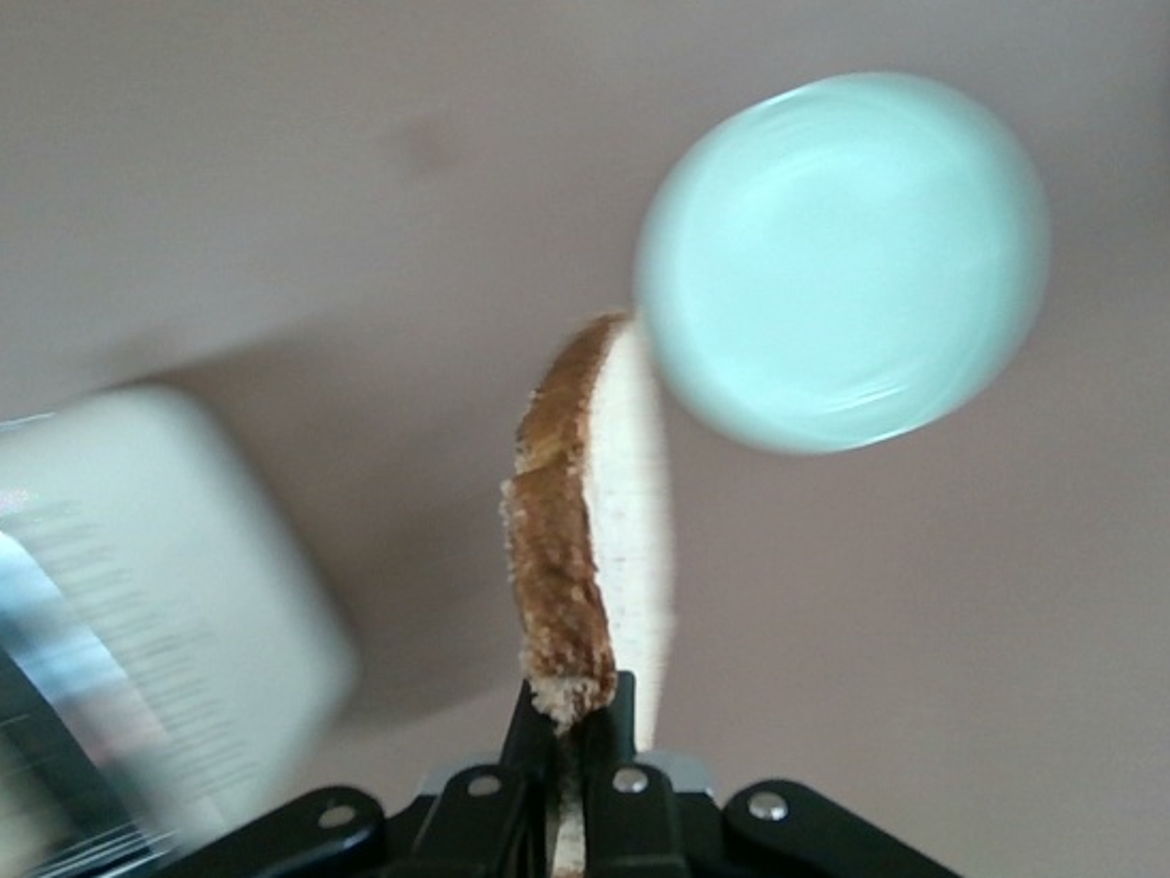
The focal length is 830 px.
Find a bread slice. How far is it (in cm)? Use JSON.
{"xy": [586, 498], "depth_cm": 14.8}
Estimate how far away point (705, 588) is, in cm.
53.2
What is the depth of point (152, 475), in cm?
46.0
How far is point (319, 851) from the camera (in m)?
0.101
